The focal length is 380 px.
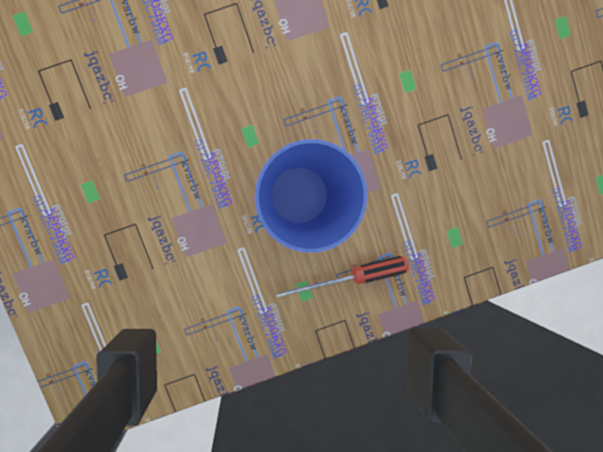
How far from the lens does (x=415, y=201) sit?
42.1cm

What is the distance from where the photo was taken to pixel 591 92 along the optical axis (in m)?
0.43

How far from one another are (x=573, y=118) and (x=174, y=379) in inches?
20.48

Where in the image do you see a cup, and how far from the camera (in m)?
(311, 196), 0.403 m

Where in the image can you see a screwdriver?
(364,274)

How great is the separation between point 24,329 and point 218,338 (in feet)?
0.67

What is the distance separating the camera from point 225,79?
0.39 m

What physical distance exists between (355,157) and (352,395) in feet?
2.28

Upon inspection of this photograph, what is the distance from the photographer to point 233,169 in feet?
1.30

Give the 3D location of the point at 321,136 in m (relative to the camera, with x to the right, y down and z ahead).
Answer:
(0.021, -0.095, 0.403)

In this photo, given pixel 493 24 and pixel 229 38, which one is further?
pixel 493 24

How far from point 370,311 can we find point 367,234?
3.36 inches

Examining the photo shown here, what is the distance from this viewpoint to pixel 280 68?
0.39m

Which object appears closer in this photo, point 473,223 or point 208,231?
point 208,231

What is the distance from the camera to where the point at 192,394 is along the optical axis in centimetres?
41.2

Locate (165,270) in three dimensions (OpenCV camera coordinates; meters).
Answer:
(-0.146, 0.048, 0.397)

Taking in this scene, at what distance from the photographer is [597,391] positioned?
2.312 ft

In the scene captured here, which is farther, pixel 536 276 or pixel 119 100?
pixel 536 276

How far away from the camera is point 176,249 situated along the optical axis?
0.40 m
